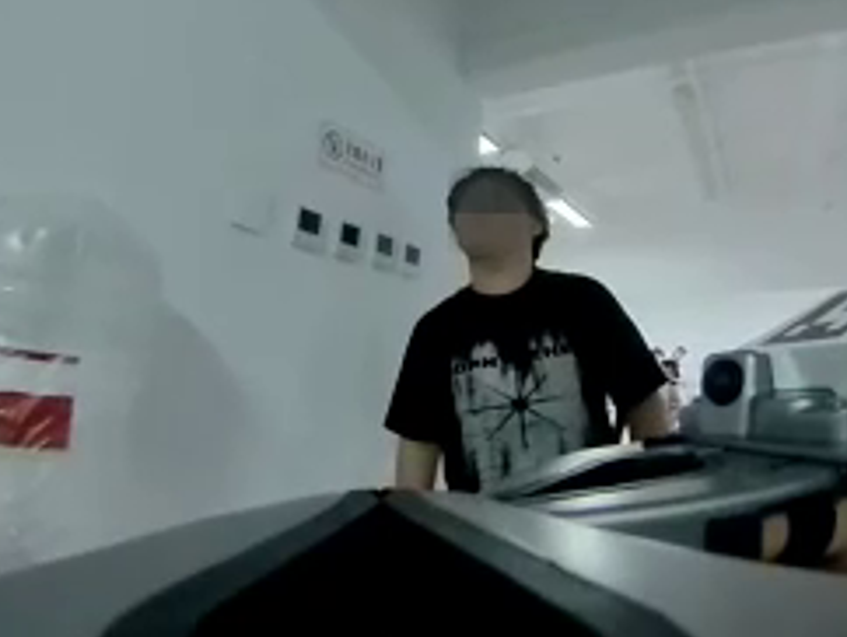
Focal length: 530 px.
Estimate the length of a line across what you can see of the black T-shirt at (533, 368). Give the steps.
True size ≈ 50.6 cm
Endpoints: (391, 424), (636, 329)
Apparent size = √((636 - 391)² + (424 - 329)²) = 263 px
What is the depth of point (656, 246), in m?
5.185
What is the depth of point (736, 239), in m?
4.714
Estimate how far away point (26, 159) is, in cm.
69.4
